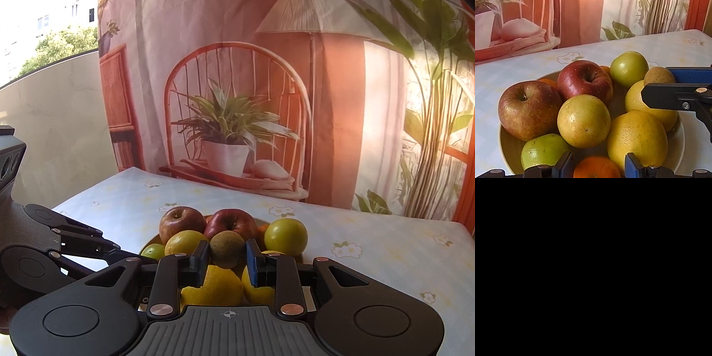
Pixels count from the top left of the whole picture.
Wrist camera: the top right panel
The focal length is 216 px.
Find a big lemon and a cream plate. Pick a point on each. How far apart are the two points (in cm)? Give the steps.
Big lemon: at (638, 138), depth ≈ 17.1 cm
Cream plate: at (680, 141), depth ≈ 20.8 cm
Difference in the image plane ≈ 5.3 cm
Depth difference = 20.8 - 17.1 = 3.7 cm
Total distance = sqrt(difference in the image plane^2 + depth difference^2) = sqrt(5.3^2 + 3.7^2) = 6.5 cm
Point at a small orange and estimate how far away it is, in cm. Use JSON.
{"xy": [596, 177], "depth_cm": 16.1}
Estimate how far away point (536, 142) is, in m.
0.170
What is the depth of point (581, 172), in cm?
16.6
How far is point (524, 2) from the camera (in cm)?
39.6
